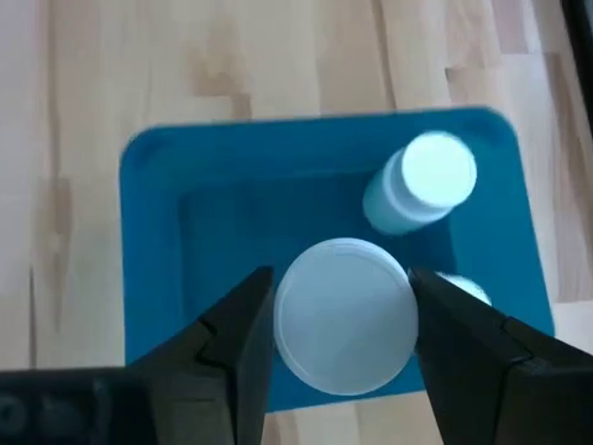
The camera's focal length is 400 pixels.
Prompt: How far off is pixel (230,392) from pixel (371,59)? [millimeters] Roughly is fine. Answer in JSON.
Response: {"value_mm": 257}

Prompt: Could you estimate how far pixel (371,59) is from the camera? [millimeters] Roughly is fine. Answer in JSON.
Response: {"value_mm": 272}

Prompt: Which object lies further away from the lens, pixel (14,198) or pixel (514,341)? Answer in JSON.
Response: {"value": "pixel (14,198)"}

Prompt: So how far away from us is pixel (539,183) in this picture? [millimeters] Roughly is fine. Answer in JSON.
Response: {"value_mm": 263}

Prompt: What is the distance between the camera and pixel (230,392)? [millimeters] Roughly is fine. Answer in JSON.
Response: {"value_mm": 64}

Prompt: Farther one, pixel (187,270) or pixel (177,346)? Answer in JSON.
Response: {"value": "pixel (187,270)"}

